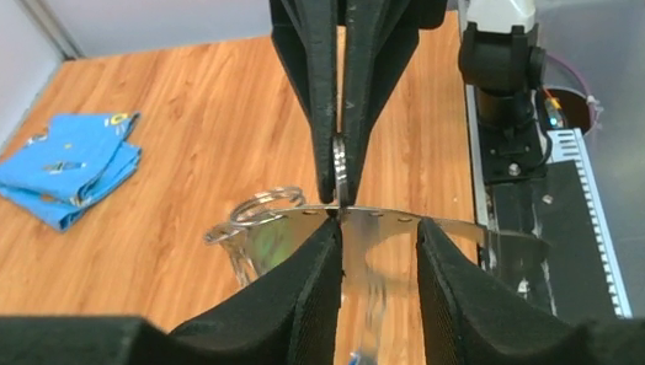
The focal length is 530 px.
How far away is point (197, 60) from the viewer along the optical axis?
894 millimetres

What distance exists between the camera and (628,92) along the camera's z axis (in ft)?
2.014

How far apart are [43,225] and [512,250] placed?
1.952ft

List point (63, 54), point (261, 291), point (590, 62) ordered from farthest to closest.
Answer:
point (63, 54)
point (590, 62)
point (261, 291)

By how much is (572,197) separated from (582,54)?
243mm

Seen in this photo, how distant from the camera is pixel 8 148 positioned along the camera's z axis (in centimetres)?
87.6

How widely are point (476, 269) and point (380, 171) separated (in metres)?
0.542

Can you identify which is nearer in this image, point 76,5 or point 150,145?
point 150,145

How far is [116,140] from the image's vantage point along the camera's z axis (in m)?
0.790

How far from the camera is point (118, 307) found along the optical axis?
0.619 meters

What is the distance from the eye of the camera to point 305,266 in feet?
0.350

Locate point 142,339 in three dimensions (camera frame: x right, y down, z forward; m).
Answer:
(-0.011, 0.010, 0.036)

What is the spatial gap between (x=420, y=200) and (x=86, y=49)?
75.8cm

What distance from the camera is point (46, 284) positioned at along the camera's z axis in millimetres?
669

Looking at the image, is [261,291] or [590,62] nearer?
[261,291]

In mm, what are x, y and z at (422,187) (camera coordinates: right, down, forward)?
(117, 6, 610)

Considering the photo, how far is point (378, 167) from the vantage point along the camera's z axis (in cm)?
64.6
